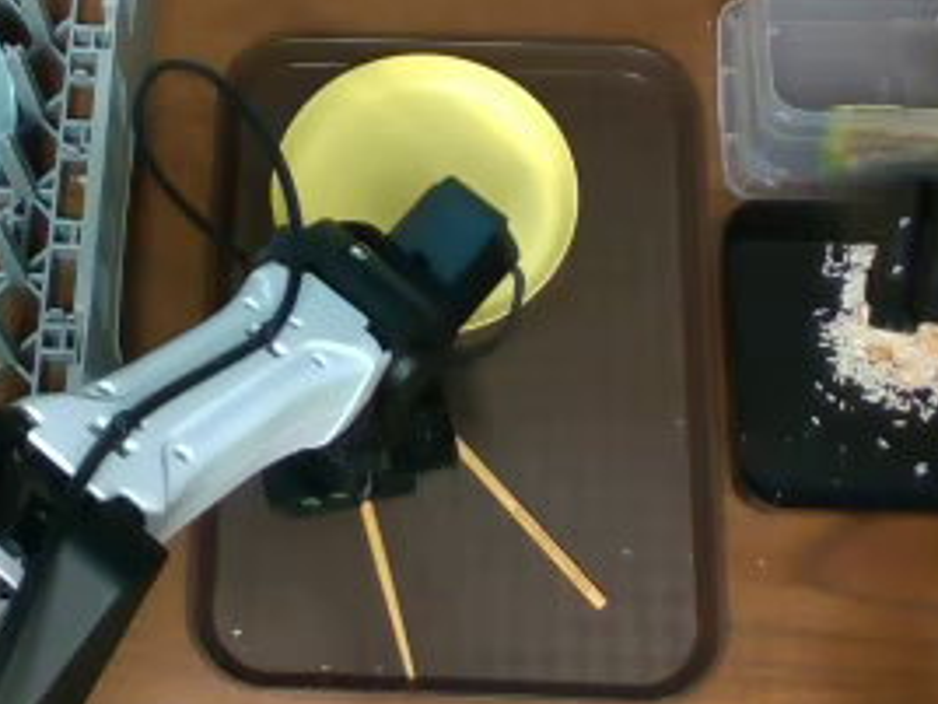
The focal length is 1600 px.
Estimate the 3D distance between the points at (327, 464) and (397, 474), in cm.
3.9
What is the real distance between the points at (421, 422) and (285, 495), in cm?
7.9
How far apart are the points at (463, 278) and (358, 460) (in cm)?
10.8
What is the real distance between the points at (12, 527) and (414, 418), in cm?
34.7
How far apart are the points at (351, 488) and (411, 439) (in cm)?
4.0
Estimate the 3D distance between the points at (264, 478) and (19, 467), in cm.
32.7
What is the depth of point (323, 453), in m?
0.776
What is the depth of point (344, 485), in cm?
80.6
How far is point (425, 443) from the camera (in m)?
0.811
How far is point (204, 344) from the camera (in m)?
0.568
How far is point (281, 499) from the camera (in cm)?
80.6
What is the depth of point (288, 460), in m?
0.813
